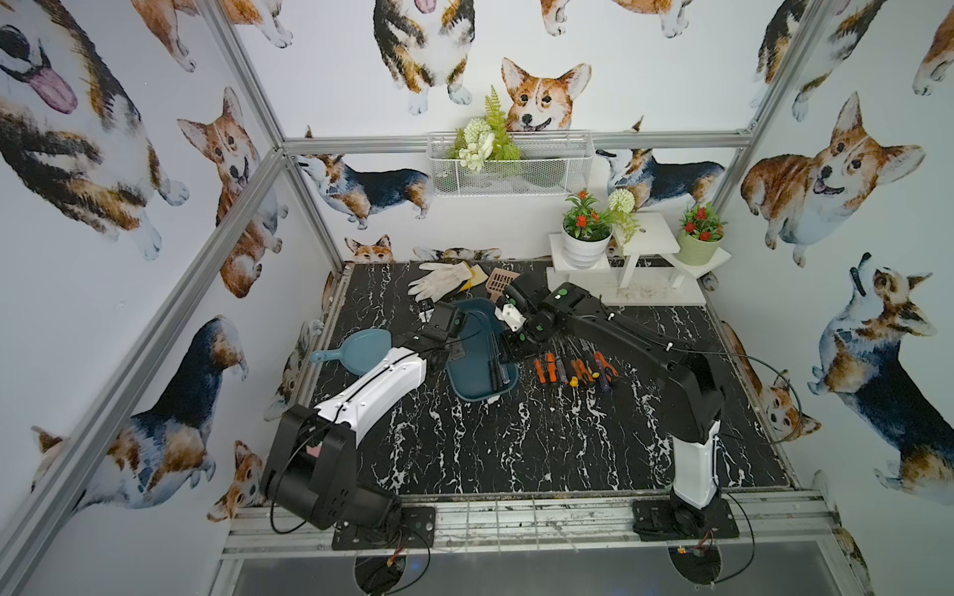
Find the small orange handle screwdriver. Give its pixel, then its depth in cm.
(583, 367), 96.7 cm
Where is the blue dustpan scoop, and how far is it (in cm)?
(355, 351), 102.9 cm
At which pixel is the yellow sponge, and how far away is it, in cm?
(478, 274), 119.3 cm
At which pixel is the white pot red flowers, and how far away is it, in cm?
(587, 231), 88.9 cm
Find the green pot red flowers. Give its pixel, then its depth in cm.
(699, 237), 93.9 cm
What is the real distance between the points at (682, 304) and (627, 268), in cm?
21.0
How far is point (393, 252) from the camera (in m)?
1.249
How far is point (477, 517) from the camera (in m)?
0.769
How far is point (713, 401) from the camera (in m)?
0.530
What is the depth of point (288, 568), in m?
0.717
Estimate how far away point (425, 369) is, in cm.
60.6
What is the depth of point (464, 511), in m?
0.781
